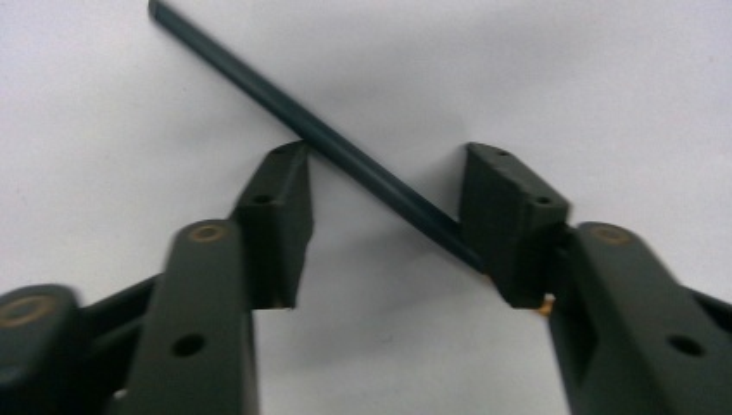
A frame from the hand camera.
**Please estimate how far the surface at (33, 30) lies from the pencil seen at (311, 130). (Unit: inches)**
2.7 inches

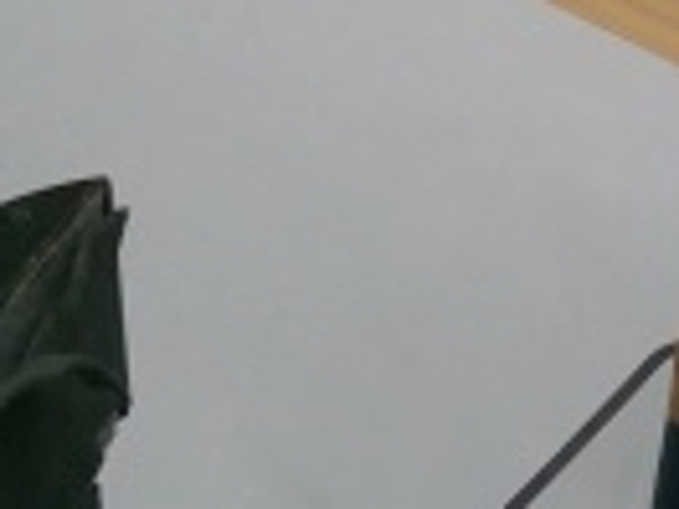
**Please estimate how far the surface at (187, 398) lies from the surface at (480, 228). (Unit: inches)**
3.7 inches

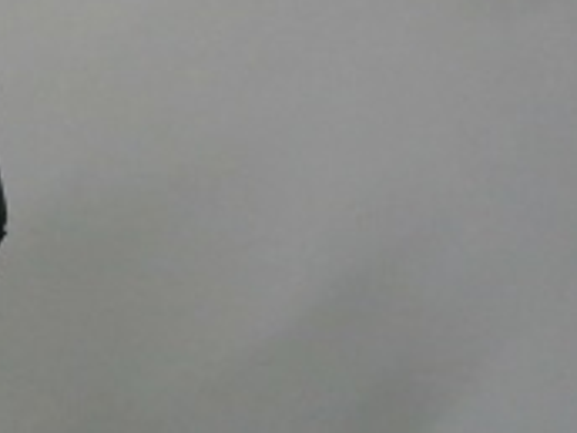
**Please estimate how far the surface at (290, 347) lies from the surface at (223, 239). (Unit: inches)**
1.6 inches

